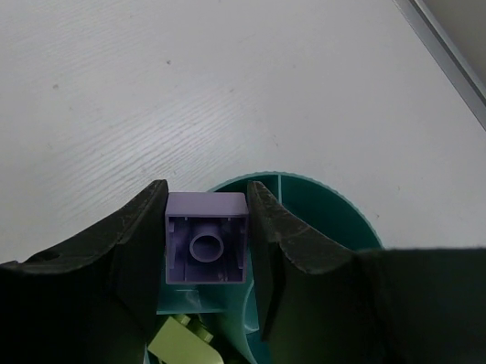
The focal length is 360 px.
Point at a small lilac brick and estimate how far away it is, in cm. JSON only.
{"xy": [206, 224], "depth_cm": 13.4}
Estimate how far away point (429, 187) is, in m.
0.35
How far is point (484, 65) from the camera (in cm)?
42.9
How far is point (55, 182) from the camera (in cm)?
26.5
